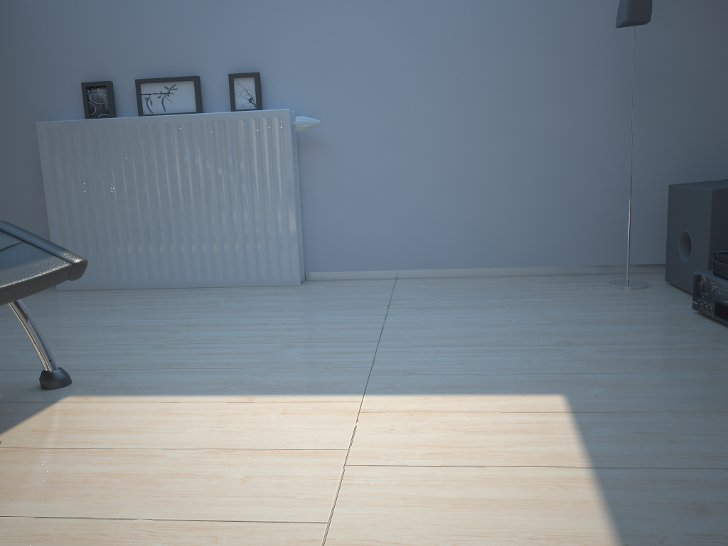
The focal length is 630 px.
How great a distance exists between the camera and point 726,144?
2752 millimetres

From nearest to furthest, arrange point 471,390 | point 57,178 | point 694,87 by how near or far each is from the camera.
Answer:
point 471,390 < point 694,87 < point 57,178

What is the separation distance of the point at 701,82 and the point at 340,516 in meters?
2.58

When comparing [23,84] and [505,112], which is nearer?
[505,112]

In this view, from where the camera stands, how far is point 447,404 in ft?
4.68

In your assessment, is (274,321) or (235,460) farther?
(274,321)

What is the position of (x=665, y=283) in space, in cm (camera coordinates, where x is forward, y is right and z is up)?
(264, 126, -4)

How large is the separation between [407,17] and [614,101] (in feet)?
3.23

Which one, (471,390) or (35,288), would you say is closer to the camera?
(35,288)

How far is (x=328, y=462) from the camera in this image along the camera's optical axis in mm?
1169

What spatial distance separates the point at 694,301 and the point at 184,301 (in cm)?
196

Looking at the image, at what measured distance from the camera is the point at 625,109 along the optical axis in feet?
9.08

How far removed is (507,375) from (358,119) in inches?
65.2

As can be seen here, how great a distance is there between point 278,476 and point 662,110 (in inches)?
95.8

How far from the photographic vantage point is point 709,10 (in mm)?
2666

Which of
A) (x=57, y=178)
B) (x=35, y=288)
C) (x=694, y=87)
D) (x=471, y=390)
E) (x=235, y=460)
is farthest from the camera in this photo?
(x=57, y=178)

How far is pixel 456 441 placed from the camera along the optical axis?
123cm

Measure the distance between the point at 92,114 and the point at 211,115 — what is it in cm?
61

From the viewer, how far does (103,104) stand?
116 inches

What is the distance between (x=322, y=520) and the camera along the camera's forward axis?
0.98 meters

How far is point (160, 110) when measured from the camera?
9.61 feet

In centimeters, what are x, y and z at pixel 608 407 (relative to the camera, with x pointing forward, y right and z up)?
(137, 53, -29)

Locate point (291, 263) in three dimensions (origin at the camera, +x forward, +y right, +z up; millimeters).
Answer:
(2910, -336, 44)
